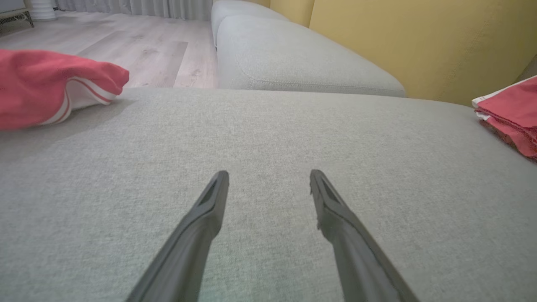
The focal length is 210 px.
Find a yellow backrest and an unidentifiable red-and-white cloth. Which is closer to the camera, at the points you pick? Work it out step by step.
Yellow backrest: at (454, 46), depth ≈ 55.2 cm
Unidentifiable red-and-white cloth: at (55, 83), depth ≈ 18.7 cm
Compare the depths: 18.7 < 55.2
Closer to the camera: unidentifiable red-and-white cloth
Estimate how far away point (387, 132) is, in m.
0.273
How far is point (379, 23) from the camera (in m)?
0.801
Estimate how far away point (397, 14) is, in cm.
71.8
